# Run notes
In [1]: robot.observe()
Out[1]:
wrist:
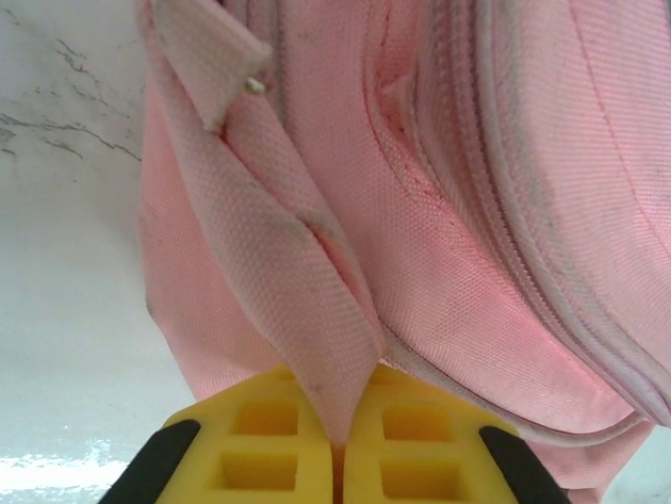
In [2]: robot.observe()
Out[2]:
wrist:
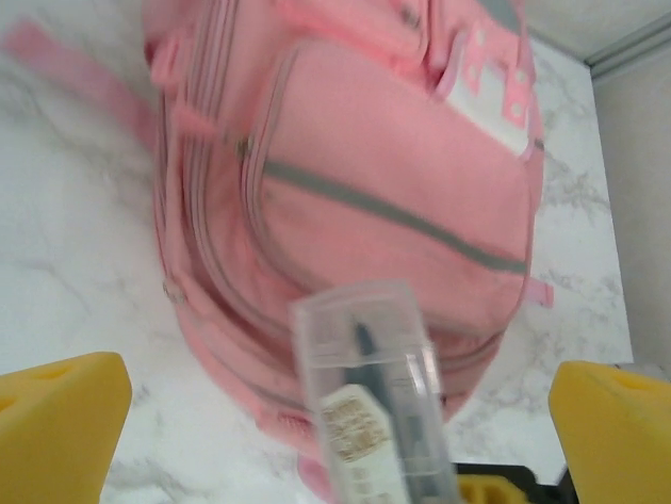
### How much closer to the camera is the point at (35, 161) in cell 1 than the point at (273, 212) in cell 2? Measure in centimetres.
10.3

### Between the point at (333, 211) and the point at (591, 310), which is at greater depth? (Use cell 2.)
point at (591, 310)

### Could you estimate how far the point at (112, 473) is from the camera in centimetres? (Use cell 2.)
24.0

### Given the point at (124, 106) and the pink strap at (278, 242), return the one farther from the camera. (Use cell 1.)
point at (124, 106)

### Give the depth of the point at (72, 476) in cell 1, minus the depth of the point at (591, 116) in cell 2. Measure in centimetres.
-51.5

